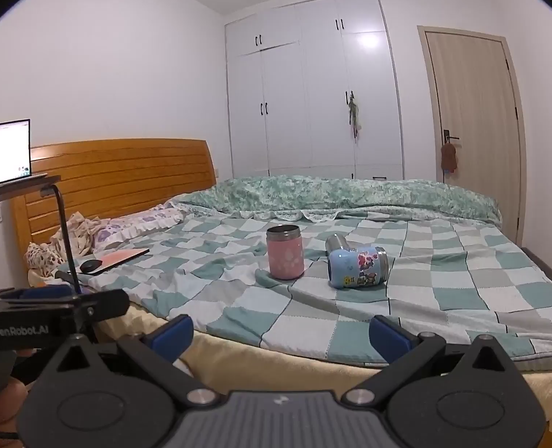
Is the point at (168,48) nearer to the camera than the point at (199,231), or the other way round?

The point at (199,231).

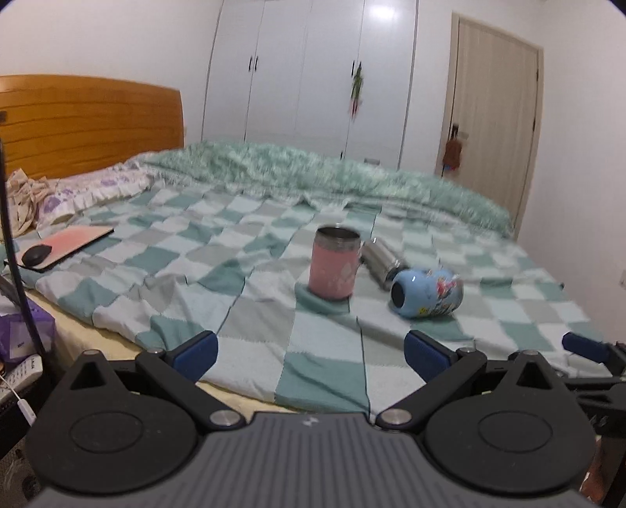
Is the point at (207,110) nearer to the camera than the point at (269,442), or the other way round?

The point at (269,442).

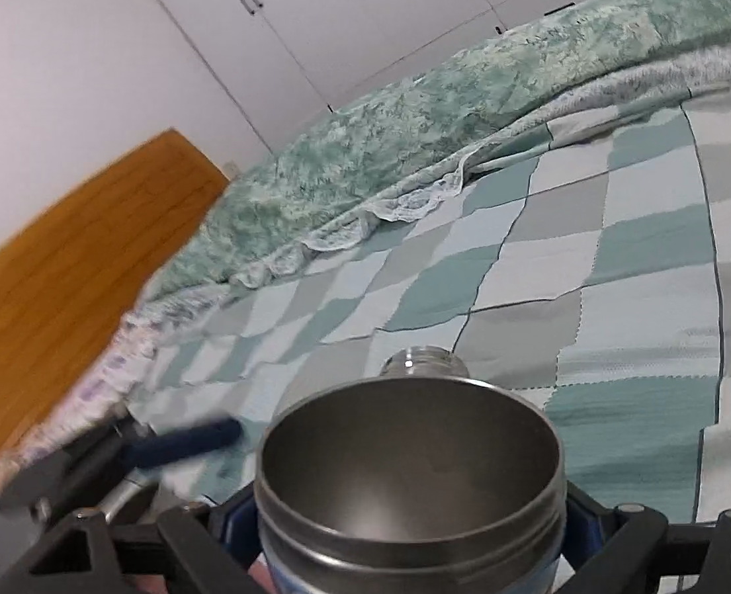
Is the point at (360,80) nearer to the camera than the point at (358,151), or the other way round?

The point at (358,151).

